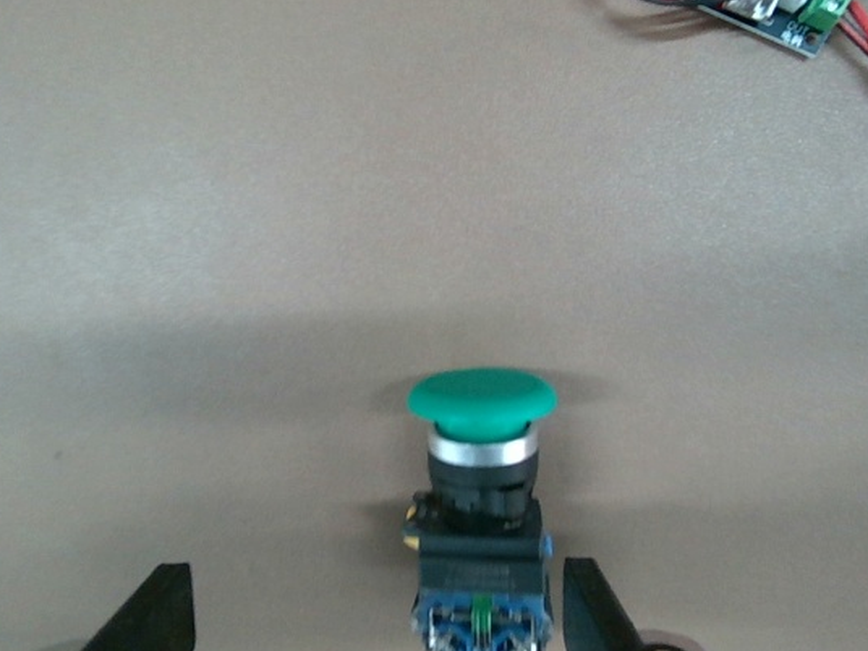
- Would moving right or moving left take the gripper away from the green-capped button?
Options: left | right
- left
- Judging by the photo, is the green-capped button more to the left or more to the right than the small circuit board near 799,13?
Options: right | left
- left
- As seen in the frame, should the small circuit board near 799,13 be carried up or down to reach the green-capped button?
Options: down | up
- down
